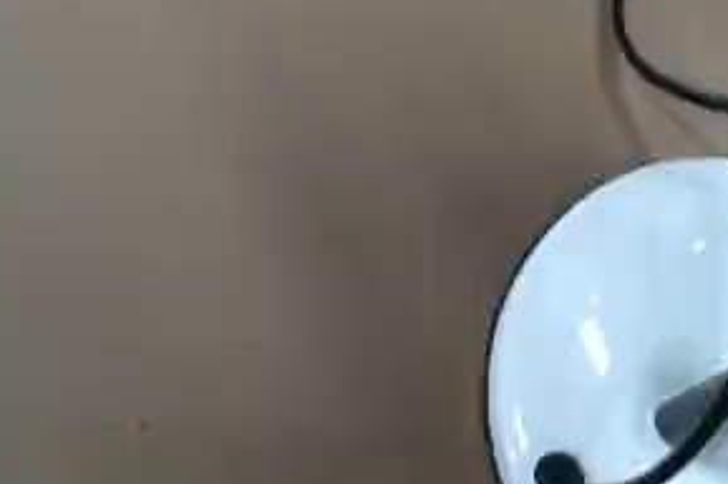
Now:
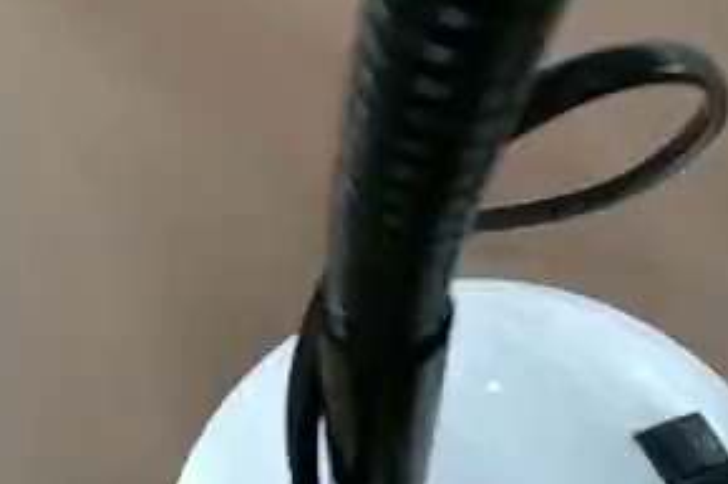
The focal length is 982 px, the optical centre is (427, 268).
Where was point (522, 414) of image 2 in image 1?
out of view
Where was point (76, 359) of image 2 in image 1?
[404, 177]
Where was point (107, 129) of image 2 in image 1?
out of view
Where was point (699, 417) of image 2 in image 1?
out of view
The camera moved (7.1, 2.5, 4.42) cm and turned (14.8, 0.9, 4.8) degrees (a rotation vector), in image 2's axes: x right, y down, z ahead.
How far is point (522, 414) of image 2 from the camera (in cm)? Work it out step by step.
Same point in image 1: out of view, so can't triangulate
Depth ≈ 21.6 cm
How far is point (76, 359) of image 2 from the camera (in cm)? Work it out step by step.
Same point in image 1: (404, 177)
Lens distortion: small
Corrected for the turn = (404, 177) rotated by (-14.8, -0.9, -4.8) degrees = (391, 435)
Shift in x = 391 - 76 = 315 px
Pixels from centre = 391 - 427 = -36 px
Depth = (focal length * move right - pixels from centre * move ahead) / shift = (982 * 7.1 - (-36) * 4.42) / 315 = (6972.2 - (-159.12)) / 315 = 7131.32 / 315 = 22.6 cm
